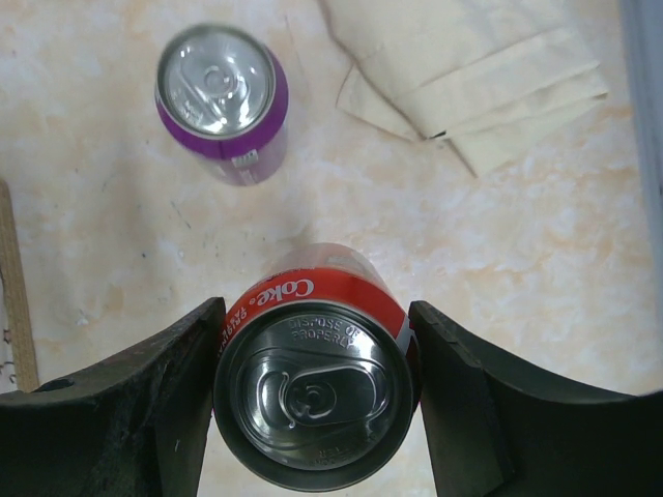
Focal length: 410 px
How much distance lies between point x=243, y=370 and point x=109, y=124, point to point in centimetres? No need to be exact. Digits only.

26

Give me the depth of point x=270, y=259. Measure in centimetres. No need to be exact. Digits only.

30

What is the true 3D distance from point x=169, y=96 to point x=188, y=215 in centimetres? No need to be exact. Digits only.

12

